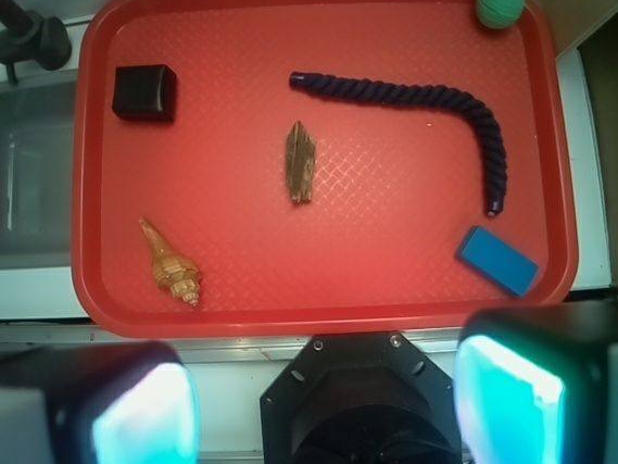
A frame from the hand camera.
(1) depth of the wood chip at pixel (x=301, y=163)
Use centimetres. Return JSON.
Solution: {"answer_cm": 28.2}
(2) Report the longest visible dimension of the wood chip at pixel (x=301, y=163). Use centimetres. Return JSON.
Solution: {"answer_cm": 6.4}
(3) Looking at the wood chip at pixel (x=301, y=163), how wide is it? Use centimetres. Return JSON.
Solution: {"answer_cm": 2.4}
